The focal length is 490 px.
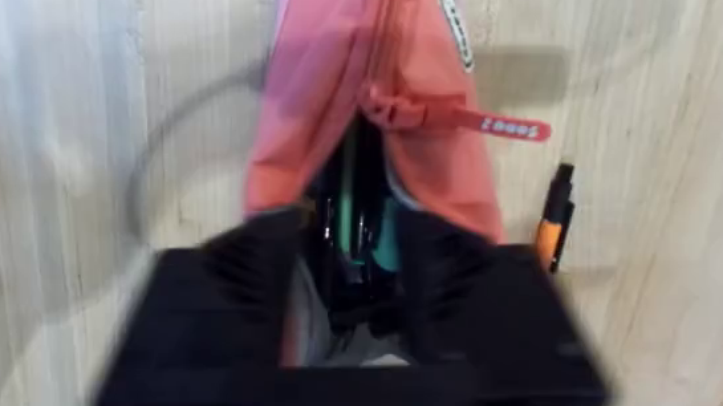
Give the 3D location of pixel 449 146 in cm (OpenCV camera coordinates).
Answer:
(3.7, -2.4, 20.9)

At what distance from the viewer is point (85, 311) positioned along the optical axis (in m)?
0.30

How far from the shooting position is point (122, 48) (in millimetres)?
249

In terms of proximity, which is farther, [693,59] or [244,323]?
[693,59]

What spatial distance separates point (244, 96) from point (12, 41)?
0.12 metres

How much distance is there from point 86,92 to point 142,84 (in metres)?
0.03

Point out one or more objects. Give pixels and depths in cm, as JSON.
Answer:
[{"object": "orange pen", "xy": [552, 219], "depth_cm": 27.0}]

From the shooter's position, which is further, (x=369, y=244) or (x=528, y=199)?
(x=528, y=199)

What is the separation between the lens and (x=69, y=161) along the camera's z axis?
26.8 centimetres

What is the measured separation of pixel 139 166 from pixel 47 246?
80 millimetres

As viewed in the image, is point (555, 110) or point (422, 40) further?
point (555, 110)

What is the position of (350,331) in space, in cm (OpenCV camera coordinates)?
(-0.6, 7.0, 26.7)

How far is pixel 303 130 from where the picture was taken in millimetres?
182

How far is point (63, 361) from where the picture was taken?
30.9 centimetres

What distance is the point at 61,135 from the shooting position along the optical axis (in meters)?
0.26

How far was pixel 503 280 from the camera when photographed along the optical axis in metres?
0.14

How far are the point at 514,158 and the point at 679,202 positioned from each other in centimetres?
9.7

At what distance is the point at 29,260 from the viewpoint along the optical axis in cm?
28.7
